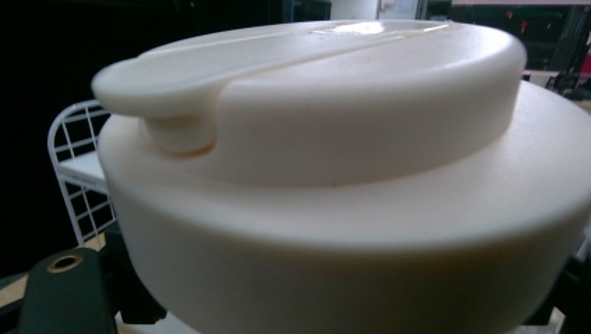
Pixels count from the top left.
which one closer to camera, the surface at (202,27) or the surface at (547,50)?
Answer: the surface at (202,27)
Guess how far the surface at (222,25) is from the lens. Answer in m.
Answer: about 1.36 m
Looking at this photo, what's the depth of the surface at (233,20) in m?
Answer: about 1.36 m
Report the depth value at the surface at (534,43). Answer in m.
Answer: about 1.60 m
Q: distance between the surface at (572,46) and the surface at (547,50) in m?
Answer: about 0.10 m
Tell me the distance from the viewpoint to the surface at (572,46). Answer in m.
Answer: about 1.54 m
